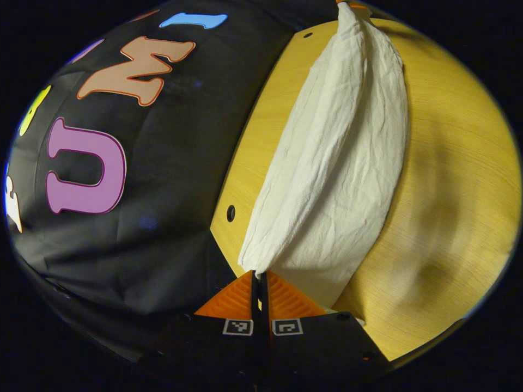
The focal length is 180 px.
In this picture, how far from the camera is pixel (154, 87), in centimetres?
33 centimetres
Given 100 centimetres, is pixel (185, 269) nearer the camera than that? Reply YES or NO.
YES
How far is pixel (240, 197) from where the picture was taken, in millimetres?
482 millimetres
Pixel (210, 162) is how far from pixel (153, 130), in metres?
0.22 metres
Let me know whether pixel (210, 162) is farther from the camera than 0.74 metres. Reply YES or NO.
NO
